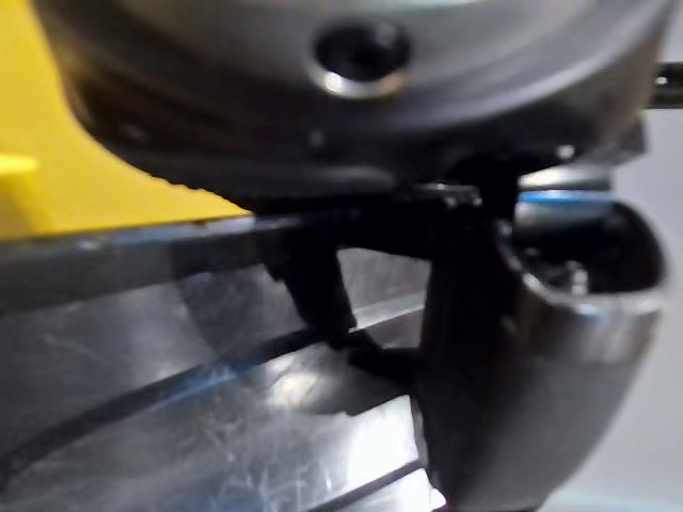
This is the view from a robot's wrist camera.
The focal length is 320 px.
### What is the distance between the camera and point (165,352) in meters? Roughly is fine.
approx. 0.08 m

### What is the distance between the camera and point (337,166) in meters? Roughly is fine.
approx. 0.05 m

### What is the distance between the camera and point (451,120) in meters? Roughly is fine.
approx. 0.04 m

### What is the distance between the camera and point (335,350) in meters? Roughly is fine.
approx. 0.10 m

